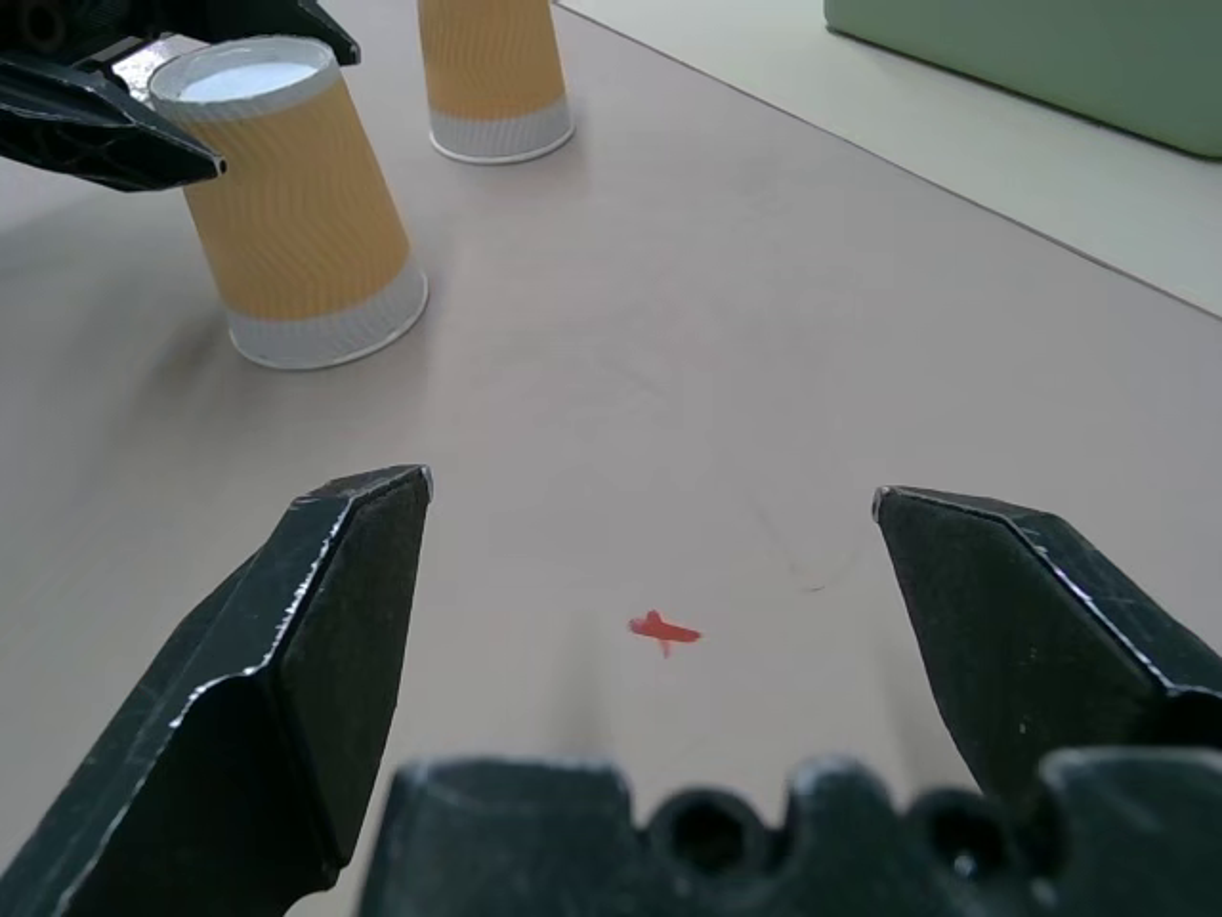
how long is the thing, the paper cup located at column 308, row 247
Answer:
Approximately 10.4 cm.
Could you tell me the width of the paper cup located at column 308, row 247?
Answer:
Approximately 6.0 cm.
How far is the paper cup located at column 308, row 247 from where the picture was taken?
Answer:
Approximately 23.9 cm.
